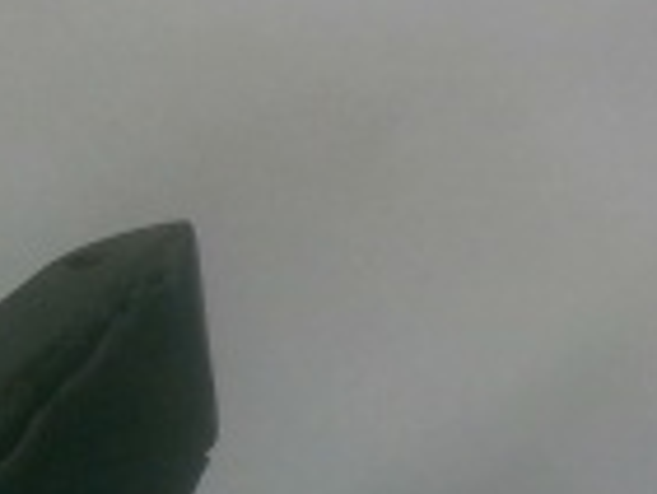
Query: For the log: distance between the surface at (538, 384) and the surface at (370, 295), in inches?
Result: The distance is about 1.3 inches.
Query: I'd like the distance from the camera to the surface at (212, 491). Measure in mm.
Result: Roughly 161 millimeters from the viewpoint.
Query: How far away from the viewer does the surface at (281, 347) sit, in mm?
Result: Roughly 175 millimeters from the viewpoint.
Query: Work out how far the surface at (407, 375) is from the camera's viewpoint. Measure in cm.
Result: Around 17.1 centimeters.
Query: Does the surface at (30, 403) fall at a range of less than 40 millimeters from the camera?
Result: No.
